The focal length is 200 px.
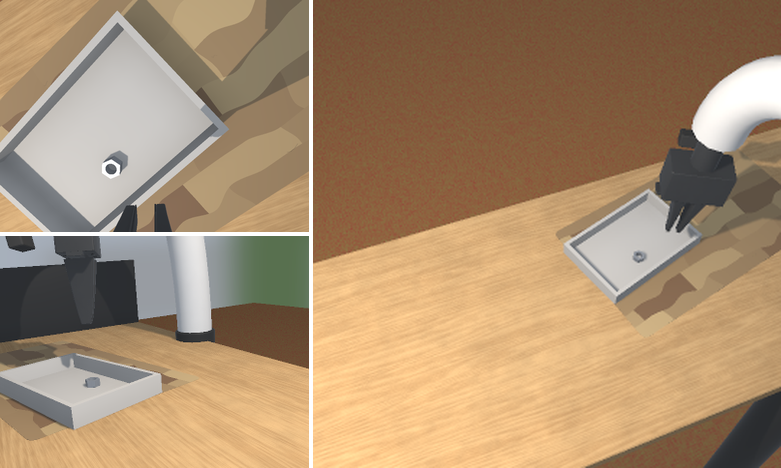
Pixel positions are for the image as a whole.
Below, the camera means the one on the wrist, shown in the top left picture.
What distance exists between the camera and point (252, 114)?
0.659 ft

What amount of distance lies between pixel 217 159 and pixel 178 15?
15.3 cm

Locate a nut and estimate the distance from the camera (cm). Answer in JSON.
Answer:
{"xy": [109, 171], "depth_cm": 22.0}

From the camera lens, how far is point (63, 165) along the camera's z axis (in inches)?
9.03

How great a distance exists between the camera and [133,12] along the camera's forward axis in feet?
0.635

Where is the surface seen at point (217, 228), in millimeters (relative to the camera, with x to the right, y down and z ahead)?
(73, 130, 229)

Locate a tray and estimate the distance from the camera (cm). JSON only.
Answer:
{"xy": [99, 128], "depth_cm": 21.6}

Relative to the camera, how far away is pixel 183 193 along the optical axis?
0.737 feet

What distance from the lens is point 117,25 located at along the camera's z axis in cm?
17.6

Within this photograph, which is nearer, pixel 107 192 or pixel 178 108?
pixel 178 108

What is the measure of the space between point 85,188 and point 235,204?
0.171 metres

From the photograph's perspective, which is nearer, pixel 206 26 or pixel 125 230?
pixel 125 230

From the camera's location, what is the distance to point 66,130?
22.1 centimetres

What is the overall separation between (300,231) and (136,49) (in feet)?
0.880

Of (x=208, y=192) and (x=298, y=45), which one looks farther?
(x=208, y=192)

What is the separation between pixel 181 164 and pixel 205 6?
0.153 metres

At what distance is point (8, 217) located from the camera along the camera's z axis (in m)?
0.254

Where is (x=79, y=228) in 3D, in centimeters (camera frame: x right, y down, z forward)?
(-9.1, 13.6, 24.3)

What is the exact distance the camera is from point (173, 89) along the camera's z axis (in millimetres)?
201
